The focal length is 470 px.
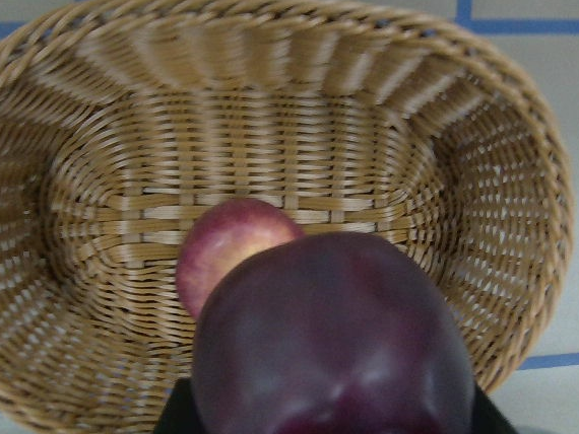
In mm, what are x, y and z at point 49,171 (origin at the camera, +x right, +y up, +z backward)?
(-145, 27, -285)

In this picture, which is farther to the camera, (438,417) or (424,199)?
(424,199)

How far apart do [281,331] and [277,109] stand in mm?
197

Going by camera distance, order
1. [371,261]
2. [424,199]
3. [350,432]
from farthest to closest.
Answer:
[424,199]
[371,261]
[350,432]

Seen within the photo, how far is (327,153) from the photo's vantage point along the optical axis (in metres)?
0.303

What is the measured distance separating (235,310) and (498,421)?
0.074 meters

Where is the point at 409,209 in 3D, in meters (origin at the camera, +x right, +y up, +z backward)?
(0.080, 0.005, -0.316)

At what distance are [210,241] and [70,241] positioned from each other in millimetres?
111

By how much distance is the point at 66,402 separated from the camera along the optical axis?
0.854 ft

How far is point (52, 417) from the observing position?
250 millimetres

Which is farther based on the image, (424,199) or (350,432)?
(424,199)

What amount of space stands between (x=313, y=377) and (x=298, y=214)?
0.195 m

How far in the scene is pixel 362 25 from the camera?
23.6 centimetres

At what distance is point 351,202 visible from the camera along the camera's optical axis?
1.013 ft

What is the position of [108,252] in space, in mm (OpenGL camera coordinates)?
(-114, -23, -296)

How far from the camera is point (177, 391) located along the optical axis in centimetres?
13.7

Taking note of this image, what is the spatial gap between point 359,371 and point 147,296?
0.711 feet

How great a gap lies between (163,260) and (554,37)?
297mm

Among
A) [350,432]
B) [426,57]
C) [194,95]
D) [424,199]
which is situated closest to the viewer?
[350,432]

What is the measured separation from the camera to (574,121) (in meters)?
0.327

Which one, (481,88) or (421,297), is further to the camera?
(481,88)

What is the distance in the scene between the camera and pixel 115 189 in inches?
11.46

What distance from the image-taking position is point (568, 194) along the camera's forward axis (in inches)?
10.46
